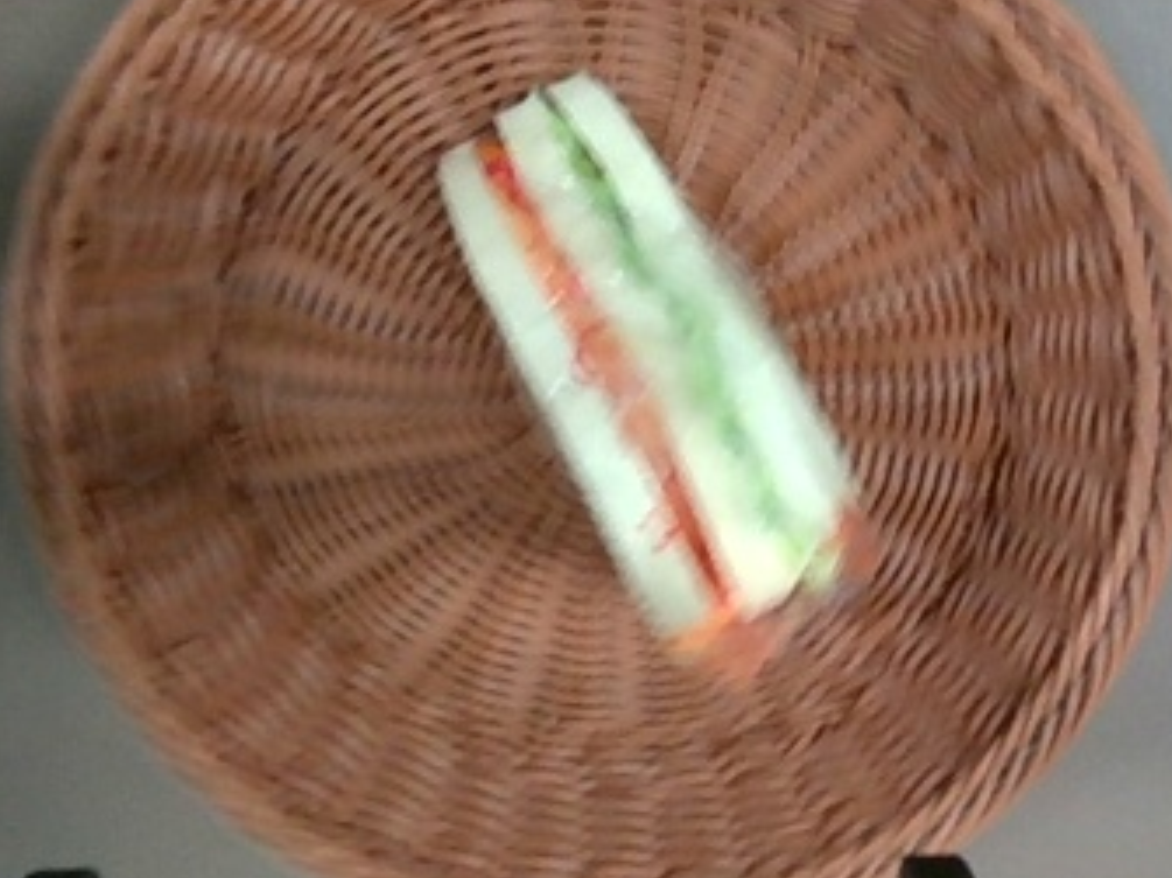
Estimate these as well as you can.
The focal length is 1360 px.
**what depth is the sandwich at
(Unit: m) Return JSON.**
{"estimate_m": 0.284}

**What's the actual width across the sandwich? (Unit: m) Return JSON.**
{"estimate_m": 0.051}

